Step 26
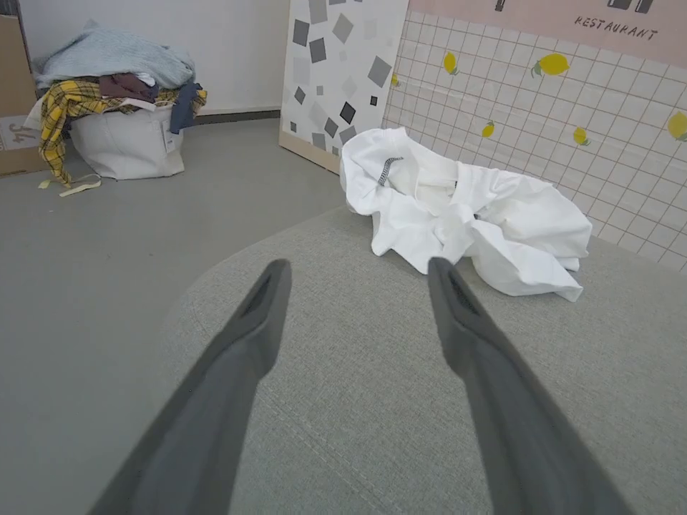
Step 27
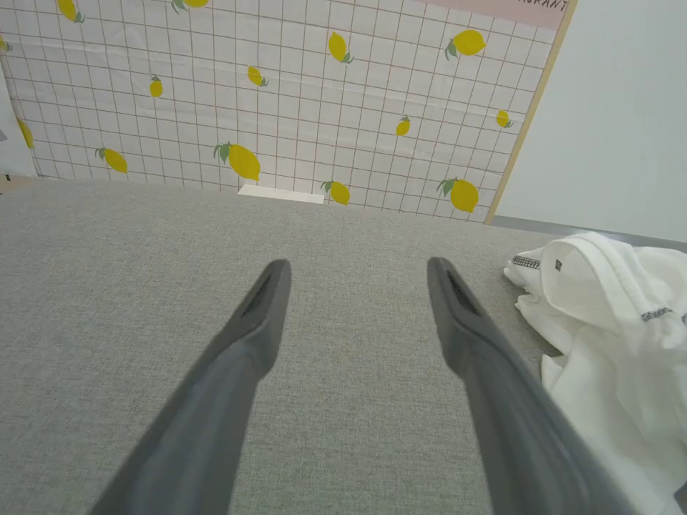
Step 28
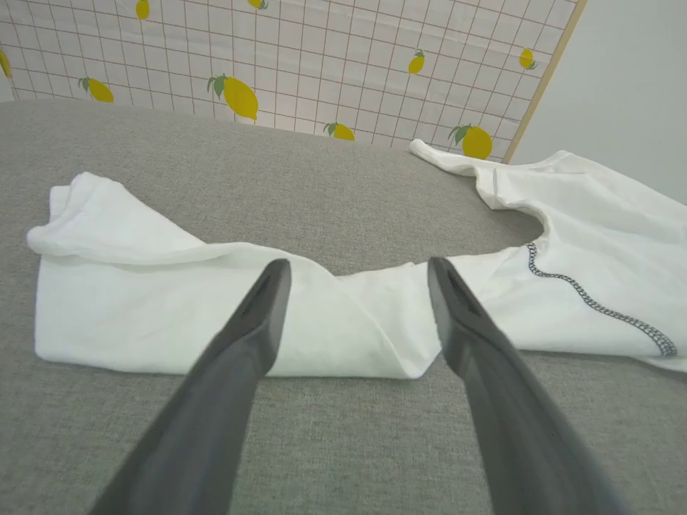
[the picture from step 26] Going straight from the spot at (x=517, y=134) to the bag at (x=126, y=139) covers 119.8 centimetres.
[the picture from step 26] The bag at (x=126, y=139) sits 109.9 centimetres from the camera.
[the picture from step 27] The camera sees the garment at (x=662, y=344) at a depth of 17.4 centimetres.
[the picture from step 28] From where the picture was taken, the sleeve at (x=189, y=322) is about 15.9 centimetres away.
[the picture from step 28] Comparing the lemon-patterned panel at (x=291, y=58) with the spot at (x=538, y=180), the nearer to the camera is the spot at (x=538, y=180).
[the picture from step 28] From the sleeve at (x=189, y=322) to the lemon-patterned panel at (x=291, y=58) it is 77.1 centimetres.
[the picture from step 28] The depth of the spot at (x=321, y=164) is 31.1 centimetres.
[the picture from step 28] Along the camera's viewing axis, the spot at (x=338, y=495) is 12.9 centimetres out.
